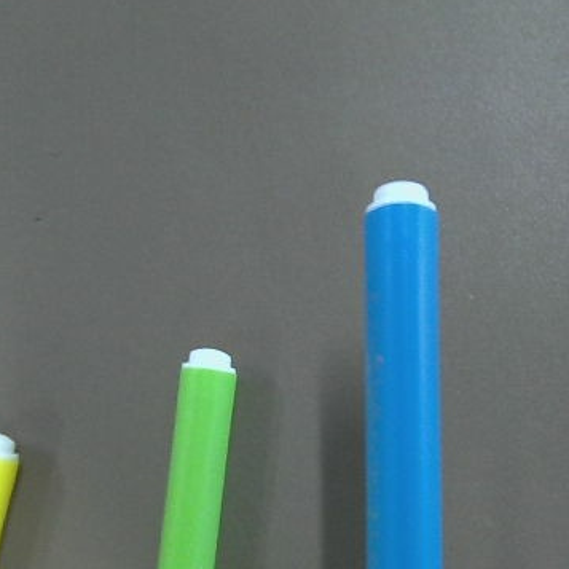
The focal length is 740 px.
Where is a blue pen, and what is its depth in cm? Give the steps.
Pixel: (400, 222)
Edges: (366, 465), (440, 464)
Size in pixels = √((440 − 366)² + (465 − 464)²) = 74 px
Real size ≈ 1.5 cm
Depth = focal length × real size ÷ size in pixels = 740 × 1.5 ÷ 74 = 15.0 cm
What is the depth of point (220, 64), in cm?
23.2
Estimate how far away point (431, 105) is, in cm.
22.5
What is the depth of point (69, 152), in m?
0.232
